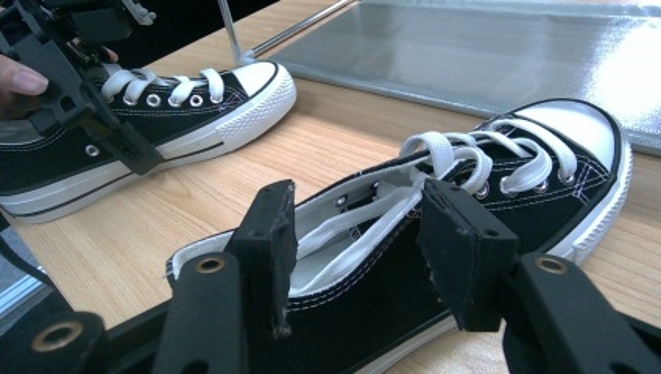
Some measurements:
Q: I want to know how far the spot at (88, 222) is from the camera. Roughly is fine. Answer in a sentence.
A: The depth at the spot at (88, 222) is 258 millimetres.
Q: the spot at (44, 86) further than 100 millimetres from cam
A: Yep
Q: Need depth of the spot at (407, 250) from the camera. Roughly is fine. Answer in a sentence.
A: Relative to the camera, the spot at (407, 250) sits at a depth of 130 millimetres.
Q: what's the gap in depth from the spot at (639, 183) to the spot at (105, 208)
Roughly is fine. Answer in a sentence.
A: From the viewpoint, the spot at (105, 208) is farther than the spot at (639, 183) by approximately 59 millimetres.
Q: Compute the norm of the vector from the spot at (105, 208) to the spot at (189, 88). Roughly is fine. Answer in a sentence.
A: Taking depth into account, the spot at (105, 208) and the spot at (189, 88) are 116 millimetres apart.
Q: Order the spot at (189, 88) and the spot at (613, 296) by distance to the camera: which is closest? Answer in a sentence.
A: Checking the spot at (189, 88) against the spot at (613, 296), the one with less depth is the spot at (613, 296).
